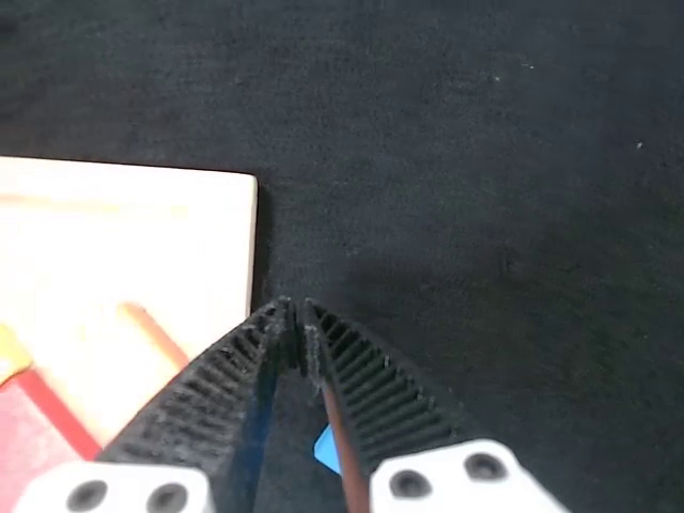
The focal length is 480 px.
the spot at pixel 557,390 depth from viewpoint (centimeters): 14.9
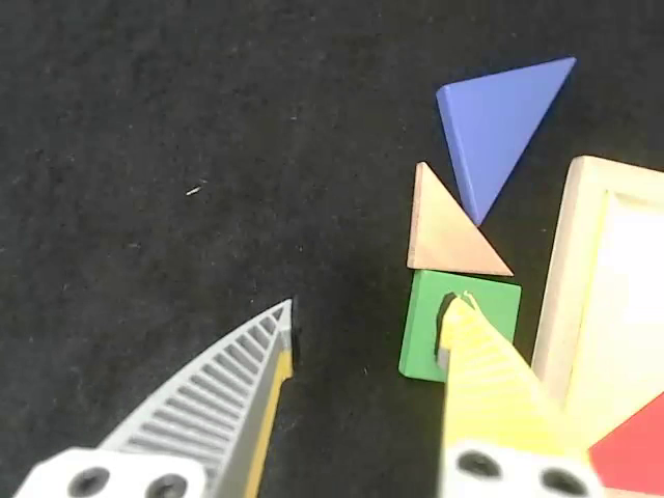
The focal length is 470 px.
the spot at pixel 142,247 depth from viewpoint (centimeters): 15.0
